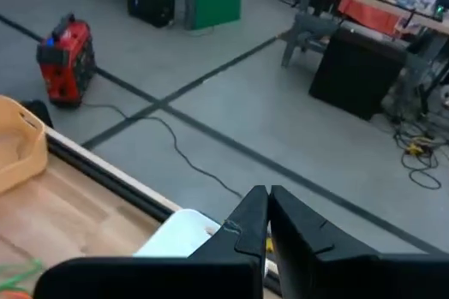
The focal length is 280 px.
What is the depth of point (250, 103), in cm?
225.2
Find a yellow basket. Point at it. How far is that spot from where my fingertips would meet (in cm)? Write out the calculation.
Where the fingertips would meet: pixel (274, 200), depth ≈ 10.9 cm
Yellow basket: pixel (10, 148), depth ≈ 46.0 cm
Ahead = object depth − fingertip depth = 46.0 − 10.9 = 35.1 cm
Right of the fingertips ≈ -40.3 cm
Down from the fingertips ≈ -2.5 cm
Total distance = √(ahead² + right² + down²) = √(35.1² + (-40.3)² + (-2.5)²) = 53.5 cm
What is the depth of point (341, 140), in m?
2.151
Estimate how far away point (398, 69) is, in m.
2.028
